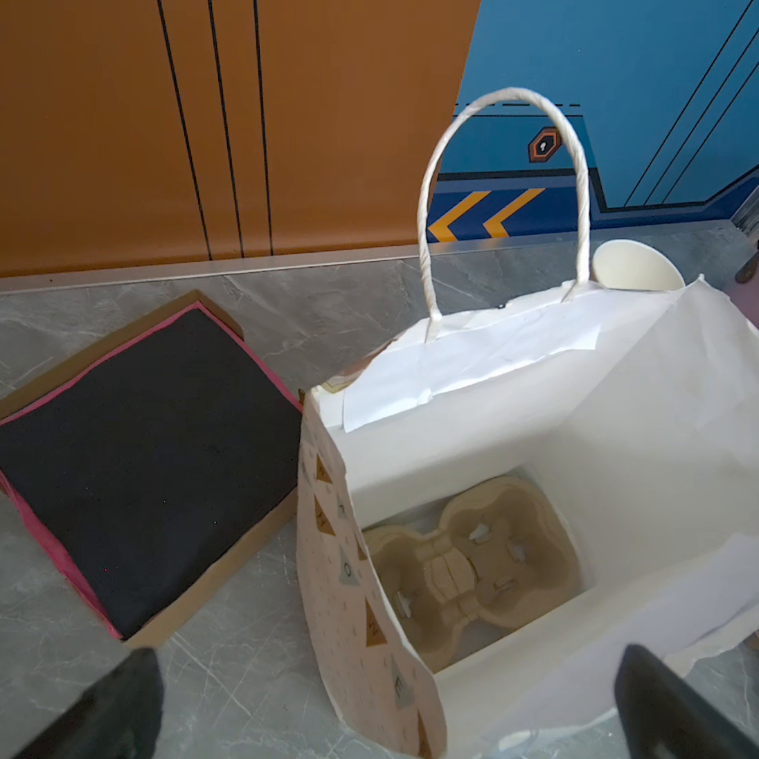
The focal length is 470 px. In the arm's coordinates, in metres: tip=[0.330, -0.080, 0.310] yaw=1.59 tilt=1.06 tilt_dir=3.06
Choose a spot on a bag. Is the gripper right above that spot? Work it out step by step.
Bag: at (627, 399)
Going straight down, the gripper lands at: (327, 717)
Gap right in the picture: about 0.171 m
Gap up in the picture: about 0.156 m
Picture right, in the arm's axes = (cos(yaw), sin(yaw)) = (cos(1.59), sin(1.59)) = (-0.019, 1.000)
Picture up, in the arm's axes = (-sin(yaw), cos(yaw)) = (-1.000, -0.019)
Move = gap right * picture right + gap up * picture up = 0.171 * (-0.019, 1.000) + 0.156 * (-1.000, -0.019) = (-0.159, 0.168) m
Goal = tip + move = (0.330, -0.080) + (-0.159, 0.168) = (0.171, 0.088) m
Length of the move = sqrt((-0.159)^2 + 0.168^2) = 0.231 m
Lined up (within 0.02 m)? 0.231 >= 0.02, so no
